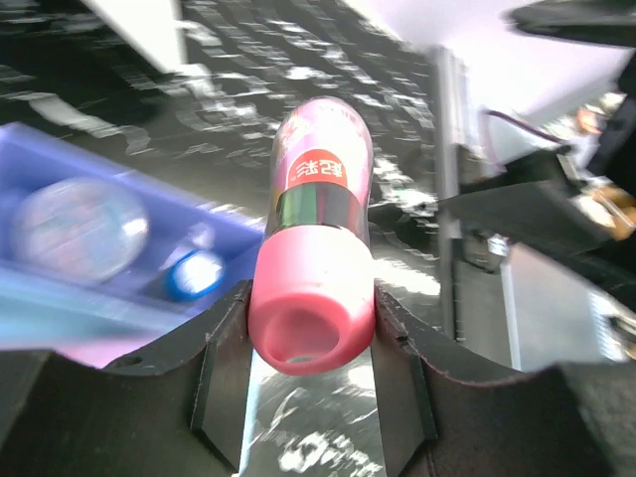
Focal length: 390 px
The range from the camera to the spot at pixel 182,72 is 0.350 m.
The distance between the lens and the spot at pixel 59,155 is 0.208 m.
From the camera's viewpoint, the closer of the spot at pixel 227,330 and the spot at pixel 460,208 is the spot at pixel 227,330.
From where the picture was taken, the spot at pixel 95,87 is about 0.298 m away.
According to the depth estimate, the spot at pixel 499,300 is 0.569 m from the camera.
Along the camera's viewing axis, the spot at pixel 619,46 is 0.127 m out.
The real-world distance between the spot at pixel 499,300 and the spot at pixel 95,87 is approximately 0.556 m.
